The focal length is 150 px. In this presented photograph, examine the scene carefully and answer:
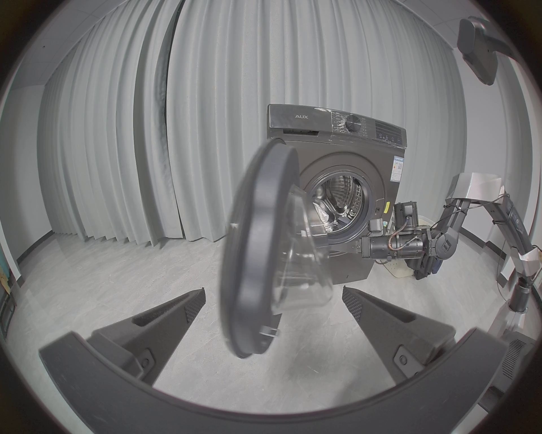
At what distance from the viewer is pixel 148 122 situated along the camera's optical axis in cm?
70.9

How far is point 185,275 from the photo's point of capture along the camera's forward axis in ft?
2.649

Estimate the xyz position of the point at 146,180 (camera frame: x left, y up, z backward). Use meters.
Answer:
(0.881, 0.260, -0.832)

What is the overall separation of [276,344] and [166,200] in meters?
1.130

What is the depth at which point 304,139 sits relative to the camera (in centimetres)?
44.9

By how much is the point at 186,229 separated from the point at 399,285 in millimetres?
1546

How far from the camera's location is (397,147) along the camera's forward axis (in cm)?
44.3

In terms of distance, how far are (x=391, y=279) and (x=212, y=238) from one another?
1.299m

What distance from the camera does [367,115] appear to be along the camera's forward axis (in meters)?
0.811

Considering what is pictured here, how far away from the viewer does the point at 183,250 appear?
3.410 ft

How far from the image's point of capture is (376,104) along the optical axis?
827 mm

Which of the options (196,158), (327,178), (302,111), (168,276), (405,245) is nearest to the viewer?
(405,245)

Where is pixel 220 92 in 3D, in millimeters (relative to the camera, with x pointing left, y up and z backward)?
(315, 780, -727)

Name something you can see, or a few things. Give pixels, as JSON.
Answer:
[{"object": "open door", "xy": [254, 249]}]

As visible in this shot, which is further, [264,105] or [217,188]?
[217,188]

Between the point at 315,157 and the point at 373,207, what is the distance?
1.109 ft

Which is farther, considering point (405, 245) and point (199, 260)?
point (199, 260)

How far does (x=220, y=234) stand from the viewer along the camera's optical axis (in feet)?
3.776
